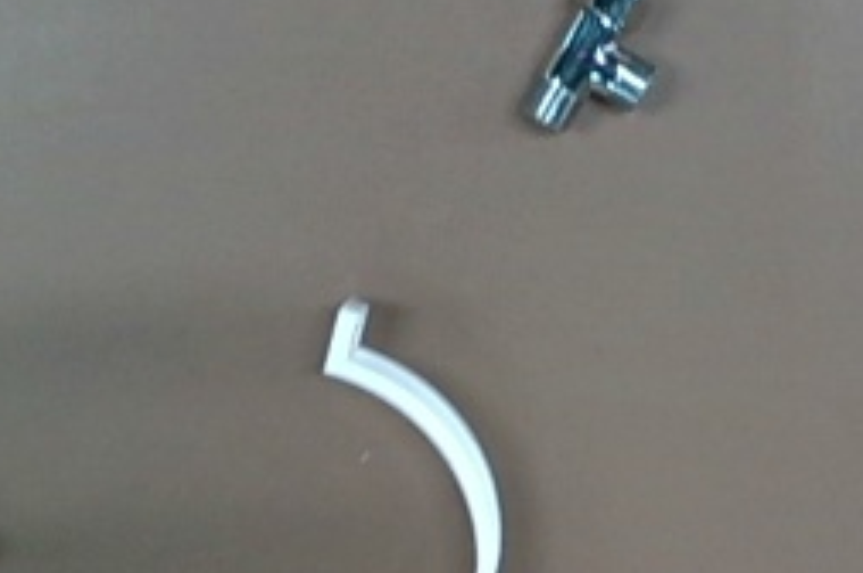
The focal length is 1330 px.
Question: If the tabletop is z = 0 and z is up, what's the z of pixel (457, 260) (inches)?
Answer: 0.0 in

